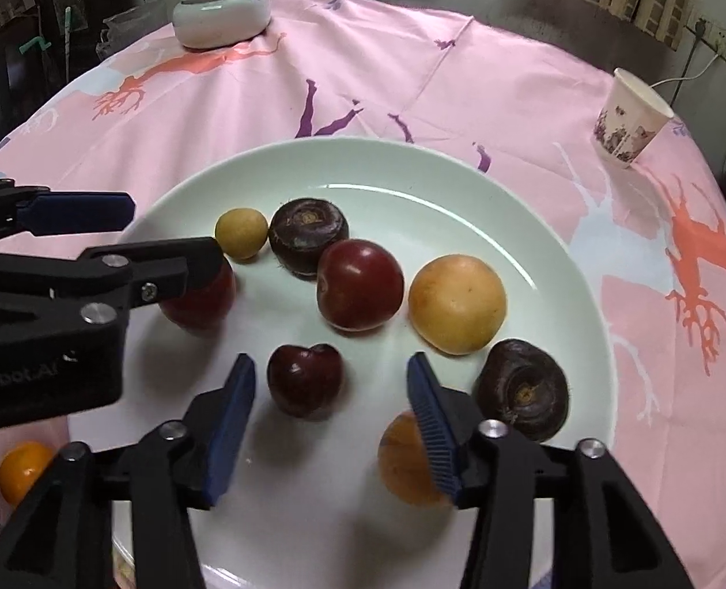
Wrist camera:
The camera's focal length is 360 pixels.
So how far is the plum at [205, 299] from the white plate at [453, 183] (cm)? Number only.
14.7

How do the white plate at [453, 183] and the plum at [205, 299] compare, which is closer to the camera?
plum

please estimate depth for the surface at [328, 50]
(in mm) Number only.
332

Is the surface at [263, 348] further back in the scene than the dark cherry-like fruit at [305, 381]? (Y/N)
Y

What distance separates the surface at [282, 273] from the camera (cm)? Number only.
18.1

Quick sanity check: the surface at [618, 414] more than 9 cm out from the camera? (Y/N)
Y

